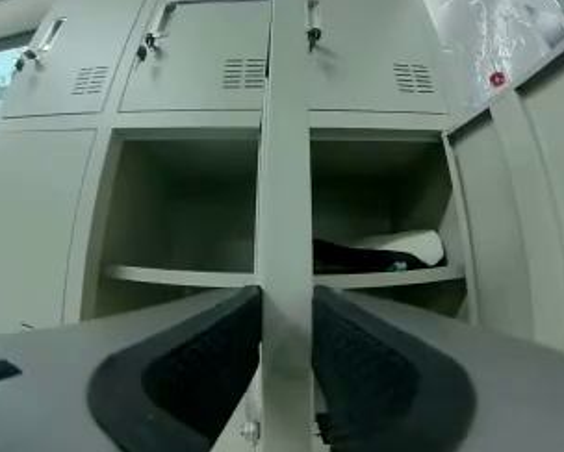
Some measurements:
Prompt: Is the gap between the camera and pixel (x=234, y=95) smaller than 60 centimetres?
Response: Yes.

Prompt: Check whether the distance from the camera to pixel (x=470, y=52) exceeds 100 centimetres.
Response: No.

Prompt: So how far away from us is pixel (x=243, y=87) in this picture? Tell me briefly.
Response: Roughly 39.9 centimetres.

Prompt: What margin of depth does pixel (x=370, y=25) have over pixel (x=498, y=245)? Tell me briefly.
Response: By about 9.3 centimetres.

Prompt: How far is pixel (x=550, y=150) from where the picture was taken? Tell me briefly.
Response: 22.8 centimetres from the camera.

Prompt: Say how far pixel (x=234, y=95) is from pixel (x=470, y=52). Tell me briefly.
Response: Close to 50.3 centimetres.

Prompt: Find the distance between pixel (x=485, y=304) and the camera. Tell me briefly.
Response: It's about 35.4 centimetres away.

